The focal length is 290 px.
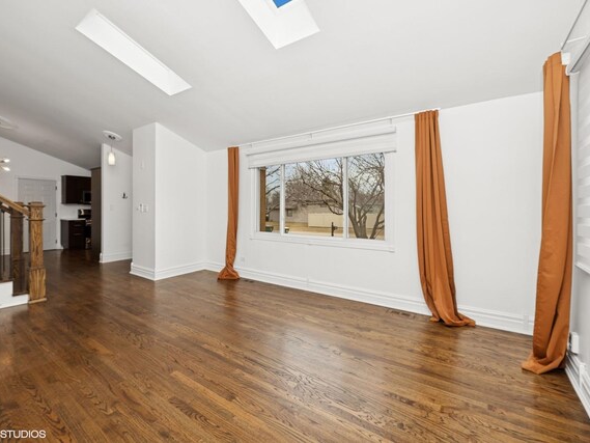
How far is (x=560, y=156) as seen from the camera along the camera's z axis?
205 centimetres

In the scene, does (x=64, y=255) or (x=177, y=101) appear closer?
(x=177, y=101)

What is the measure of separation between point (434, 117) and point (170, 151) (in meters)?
4.01

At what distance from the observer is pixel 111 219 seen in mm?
6215

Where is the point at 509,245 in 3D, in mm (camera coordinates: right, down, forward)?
(2074, 230, 2798)

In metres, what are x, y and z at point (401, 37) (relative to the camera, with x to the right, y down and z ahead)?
(0.86, -1.48, 2.32)

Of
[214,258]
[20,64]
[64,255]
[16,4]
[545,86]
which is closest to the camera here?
[545,86]

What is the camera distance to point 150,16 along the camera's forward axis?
2536 millimetres

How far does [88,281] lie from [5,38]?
326cm

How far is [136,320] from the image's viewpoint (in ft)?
9.83

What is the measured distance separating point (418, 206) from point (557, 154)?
1234 millimetres

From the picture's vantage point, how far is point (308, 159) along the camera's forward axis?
13.5ft

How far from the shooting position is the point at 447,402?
1771 mm

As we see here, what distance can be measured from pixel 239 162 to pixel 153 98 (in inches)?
60.7

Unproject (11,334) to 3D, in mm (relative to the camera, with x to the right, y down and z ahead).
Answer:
(-2590, 1033, 2600)

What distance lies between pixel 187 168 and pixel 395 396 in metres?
4.66

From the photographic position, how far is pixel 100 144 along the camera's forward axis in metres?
5.98

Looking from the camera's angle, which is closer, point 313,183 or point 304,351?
point 304,351

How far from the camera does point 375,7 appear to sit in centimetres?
213

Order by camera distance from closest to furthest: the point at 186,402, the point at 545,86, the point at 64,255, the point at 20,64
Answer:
the point at 186,402, the point at 545,86, the point at 20,64, the point at 64,255

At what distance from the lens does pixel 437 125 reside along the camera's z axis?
303 cm

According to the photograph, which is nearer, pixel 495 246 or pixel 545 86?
pixel 545 86

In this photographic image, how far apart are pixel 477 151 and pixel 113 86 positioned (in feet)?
14.4
